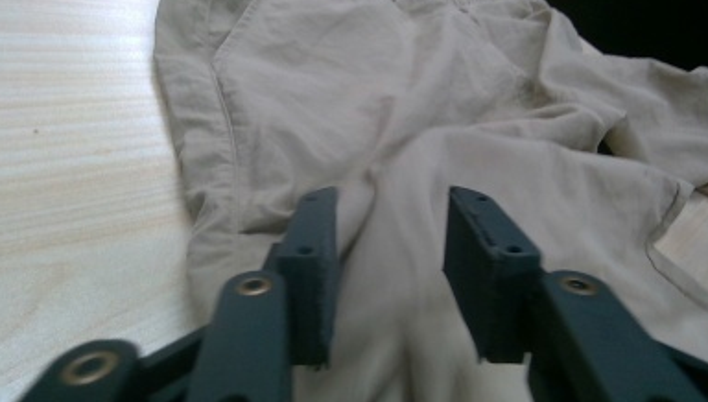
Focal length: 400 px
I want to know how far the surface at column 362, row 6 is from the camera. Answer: 11.5 inches
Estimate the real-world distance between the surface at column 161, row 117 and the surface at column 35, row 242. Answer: 2.9 inches
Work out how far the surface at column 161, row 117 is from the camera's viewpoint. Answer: 7.0 inches
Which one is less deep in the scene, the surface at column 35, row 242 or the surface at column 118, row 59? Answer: the surface at column 35, row 242
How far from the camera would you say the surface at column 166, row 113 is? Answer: 7.1 inches
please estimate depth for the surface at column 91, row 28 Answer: 7.8 inches
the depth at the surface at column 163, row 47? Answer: 7.6 inches
